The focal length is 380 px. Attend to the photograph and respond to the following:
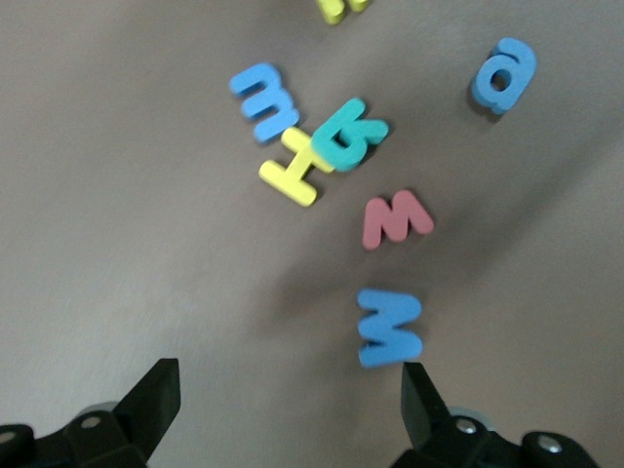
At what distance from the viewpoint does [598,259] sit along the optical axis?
0.626ft

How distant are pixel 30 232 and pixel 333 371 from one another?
179mm

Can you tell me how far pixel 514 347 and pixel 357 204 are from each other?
10.9cm

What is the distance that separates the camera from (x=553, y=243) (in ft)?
0.629

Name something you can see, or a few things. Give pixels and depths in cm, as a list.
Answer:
- blue letter [389,329]: 19.0 cm
- red letter [397,219]: 18.8 cm
- yellow letter [293,166]: 18.9 cm
- teal letter [343,135]: 18.6 cm

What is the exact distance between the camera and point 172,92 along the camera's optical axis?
199mm

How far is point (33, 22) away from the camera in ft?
0.661

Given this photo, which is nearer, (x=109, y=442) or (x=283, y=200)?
(x=109, y=442)

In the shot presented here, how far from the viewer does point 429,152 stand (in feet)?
0.637

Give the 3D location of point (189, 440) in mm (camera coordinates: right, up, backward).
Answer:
(-67, -108, -200)

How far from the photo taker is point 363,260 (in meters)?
0.196

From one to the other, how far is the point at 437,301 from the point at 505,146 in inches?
3.42

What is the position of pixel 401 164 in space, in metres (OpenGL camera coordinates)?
(0.044, 0.038, -0.195)

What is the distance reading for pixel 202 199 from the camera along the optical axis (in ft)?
0.653

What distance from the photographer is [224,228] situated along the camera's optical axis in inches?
7.83

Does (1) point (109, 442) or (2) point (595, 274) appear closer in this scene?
(1) point (109, 442)

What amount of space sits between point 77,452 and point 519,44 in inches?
9.29
